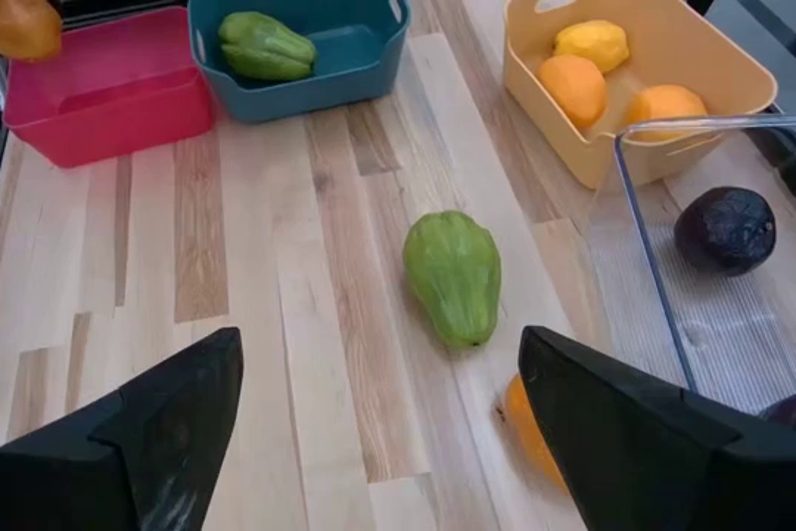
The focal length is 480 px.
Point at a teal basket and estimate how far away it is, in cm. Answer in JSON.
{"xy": [355, 28], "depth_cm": 53.5}
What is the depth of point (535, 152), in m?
0.449
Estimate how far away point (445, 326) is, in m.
0.347
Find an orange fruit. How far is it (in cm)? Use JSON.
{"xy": [569, 73], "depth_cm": 42.1}
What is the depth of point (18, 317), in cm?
40.9
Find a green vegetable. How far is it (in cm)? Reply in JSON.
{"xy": [451, 252], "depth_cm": 34.6}
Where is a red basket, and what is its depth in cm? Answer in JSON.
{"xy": [140, 102], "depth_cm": 43.8}
